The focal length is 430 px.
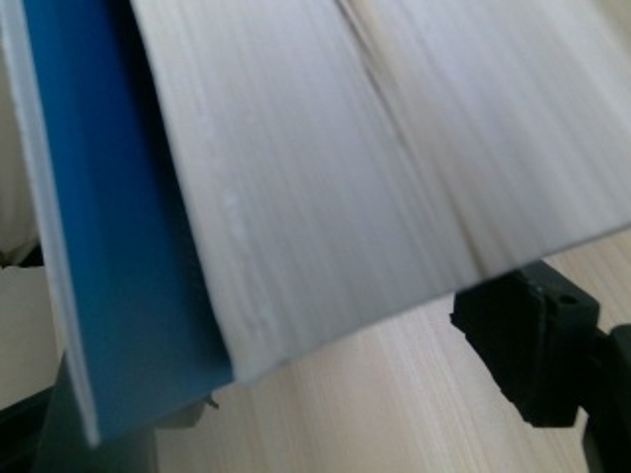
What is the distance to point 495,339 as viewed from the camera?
0.290 feet

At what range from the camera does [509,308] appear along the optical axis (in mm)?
84

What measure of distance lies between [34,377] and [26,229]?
16.3cm

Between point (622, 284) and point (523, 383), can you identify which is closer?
point (523, 383)

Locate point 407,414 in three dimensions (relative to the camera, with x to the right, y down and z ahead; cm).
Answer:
(5.5, 10.7, 25.6)

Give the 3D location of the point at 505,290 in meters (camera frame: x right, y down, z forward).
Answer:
(0.038, 0.011, 0.085)

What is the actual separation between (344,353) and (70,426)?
0.22 meters

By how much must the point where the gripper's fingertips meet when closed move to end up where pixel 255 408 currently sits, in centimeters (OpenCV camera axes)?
(-4.3, 9.5, 14.3)

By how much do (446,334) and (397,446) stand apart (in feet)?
0.24

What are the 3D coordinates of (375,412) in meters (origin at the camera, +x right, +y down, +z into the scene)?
(0.036, 0.106, 0.256)

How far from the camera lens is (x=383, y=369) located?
26.2 cm

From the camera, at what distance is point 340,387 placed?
0.851 feet

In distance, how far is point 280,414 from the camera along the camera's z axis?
0.836 ft

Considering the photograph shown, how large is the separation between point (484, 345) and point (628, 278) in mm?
245

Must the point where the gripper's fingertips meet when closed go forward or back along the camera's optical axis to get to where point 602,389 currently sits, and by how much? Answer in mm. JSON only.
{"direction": "back", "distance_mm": 43}

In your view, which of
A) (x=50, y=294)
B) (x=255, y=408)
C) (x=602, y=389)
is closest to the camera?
(x=602, y=389)

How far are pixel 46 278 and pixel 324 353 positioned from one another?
0.851 feet

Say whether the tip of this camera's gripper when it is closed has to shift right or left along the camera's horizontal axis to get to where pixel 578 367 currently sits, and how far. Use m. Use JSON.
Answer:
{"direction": "right", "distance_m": 0.039}

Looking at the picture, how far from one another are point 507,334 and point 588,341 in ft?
0.05

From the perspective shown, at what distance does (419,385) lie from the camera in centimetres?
26.0

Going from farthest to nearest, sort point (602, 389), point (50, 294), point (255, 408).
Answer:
point (50, 294) → point (255, 408) → point (602, 389)

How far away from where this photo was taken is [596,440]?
0.226ft

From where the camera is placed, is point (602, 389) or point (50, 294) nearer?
point (602, 389)

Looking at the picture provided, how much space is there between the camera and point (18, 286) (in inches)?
13.86

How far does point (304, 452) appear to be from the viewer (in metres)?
0.25

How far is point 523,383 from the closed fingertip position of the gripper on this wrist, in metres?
0.05
